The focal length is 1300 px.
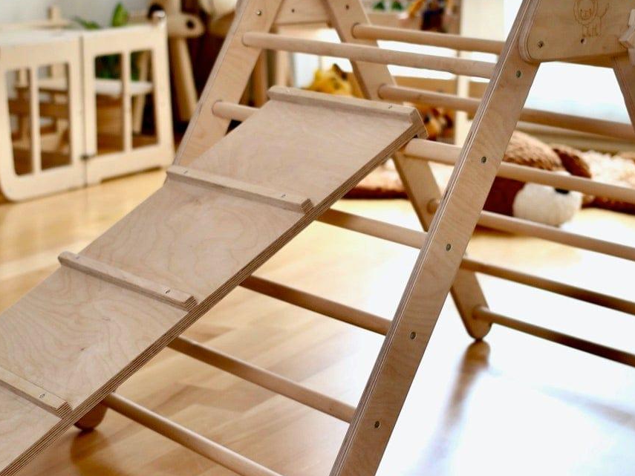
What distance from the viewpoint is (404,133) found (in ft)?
6.54

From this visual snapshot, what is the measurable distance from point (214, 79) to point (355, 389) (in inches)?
26.3

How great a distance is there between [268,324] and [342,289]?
0.29 m

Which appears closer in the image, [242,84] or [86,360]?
[86,360]

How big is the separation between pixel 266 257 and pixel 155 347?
0.69ft

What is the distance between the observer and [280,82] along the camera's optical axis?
4714mm

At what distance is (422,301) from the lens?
1818mm

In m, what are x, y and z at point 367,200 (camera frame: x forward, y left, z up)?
(4.08, -0.16, 0.12)

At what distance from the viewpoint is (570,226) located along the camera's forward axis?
3.83 m

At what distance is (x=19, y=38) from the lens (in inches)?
159

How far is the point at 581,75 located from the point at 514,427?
255 cm

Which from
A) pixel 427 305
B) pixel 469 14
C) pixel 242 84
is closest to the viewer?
pixel 427 305

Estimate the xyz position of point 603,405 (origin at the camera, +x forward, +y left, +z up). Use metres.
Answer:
(2.46, -0.54, -0.31)

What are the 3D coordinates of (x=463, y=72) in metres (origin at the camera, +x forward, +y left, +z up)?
(2.00, -0.23, 0.26)

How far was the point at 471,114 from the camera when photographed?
101 inches

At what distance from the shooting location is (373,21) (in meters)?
4.68

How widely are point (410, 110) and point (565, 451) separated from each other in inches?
26.3

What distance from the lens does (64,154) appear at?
4418 mm

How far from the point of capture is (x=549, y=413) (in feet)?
7.90

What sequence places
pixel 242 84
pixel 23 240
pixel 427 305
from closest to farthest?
pixel 427 305
pixel 242 84
pixel 23 240

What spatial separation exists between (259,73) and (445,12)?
2.61 ft

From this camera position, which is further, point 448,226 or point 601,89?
point 601,89

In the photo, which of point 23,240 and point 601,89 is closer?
point 23,240
